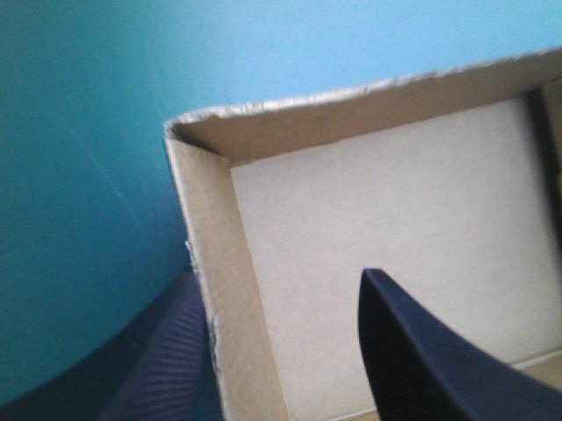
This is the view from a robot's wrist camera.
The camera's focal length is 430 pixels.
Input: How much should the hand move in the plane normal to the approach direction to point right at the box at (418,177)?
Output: right: 9.6 centimetres; down: 2.6 centimetres
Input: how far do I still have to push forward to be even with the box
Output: 18.0 centimetres
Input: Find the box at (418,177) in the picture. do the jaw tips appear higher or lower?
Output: lower
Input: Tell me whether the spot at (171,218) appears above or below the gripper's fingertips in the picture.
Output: above
